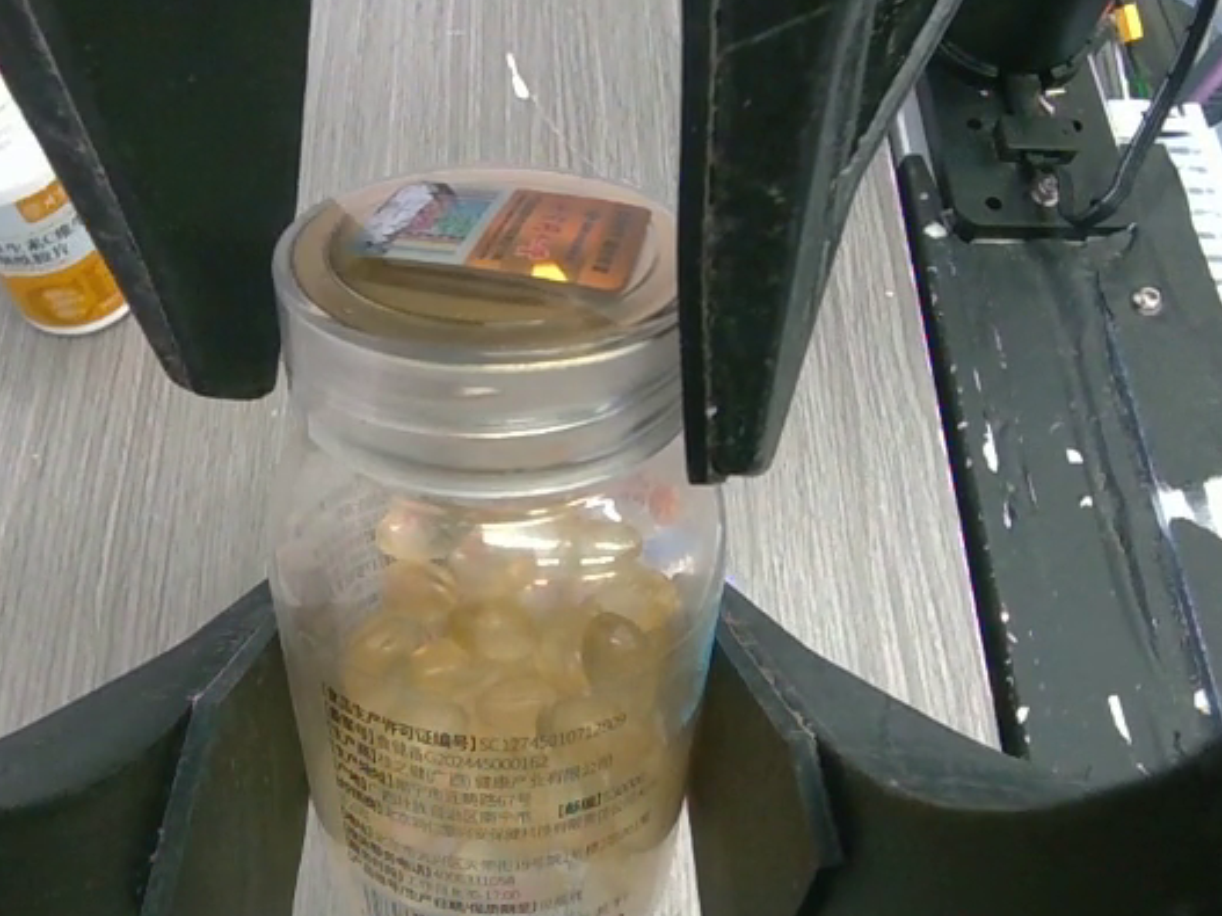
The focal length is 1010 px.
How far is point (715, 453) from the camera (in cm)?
8.6
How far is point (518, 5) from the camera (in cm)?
43.8
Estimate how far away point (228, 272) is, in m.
0.103
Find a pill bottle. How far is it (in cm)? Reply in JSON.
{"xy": [495, 569], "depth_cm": 9.0}
